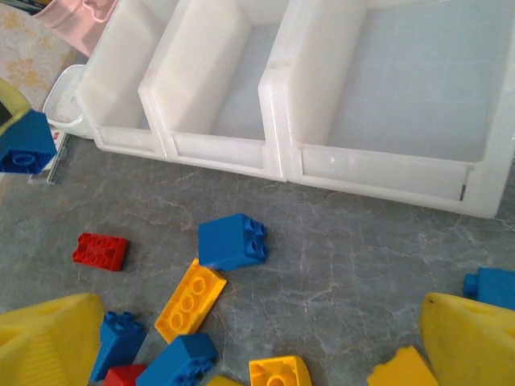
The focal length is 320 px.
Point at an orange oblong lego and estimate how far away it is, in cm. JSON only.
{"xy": [189, 300], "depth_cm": 25.0}
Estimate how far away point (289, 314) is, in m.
0.215
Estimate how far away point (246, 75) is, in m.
0.313
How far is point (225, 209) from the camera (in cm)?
27.3
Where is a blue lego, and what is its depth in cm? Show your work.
Location: (232, 242)
Edge pixels: (198, 250), (265, 235)
Apparent size = √((265 − 198)² + (250 − 235)²) = 69 px
Physical size ≈ 5.1 cm
Depth = focal length × physical size / apparent size = 320 × 5.1 / 69 = 23.7 cm
